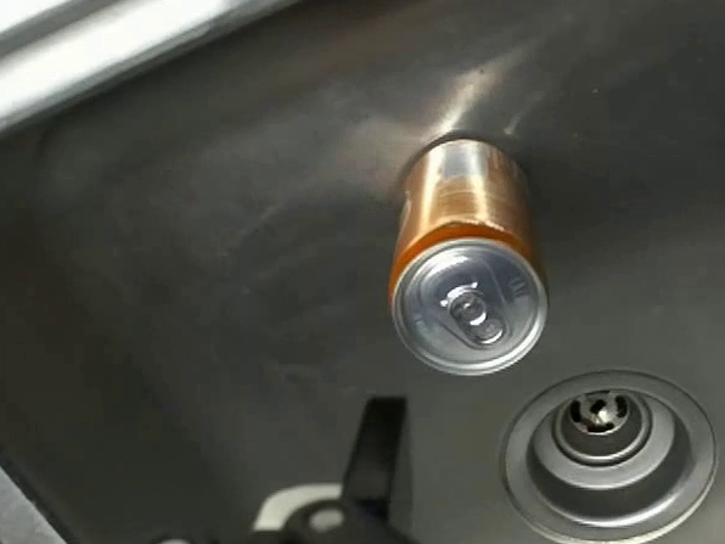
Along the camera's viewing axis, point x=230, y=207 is 41.0 cm out.
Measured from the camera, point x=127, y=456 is 39.0 cm away.
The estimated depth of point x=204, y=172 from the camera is 40.4 cm.
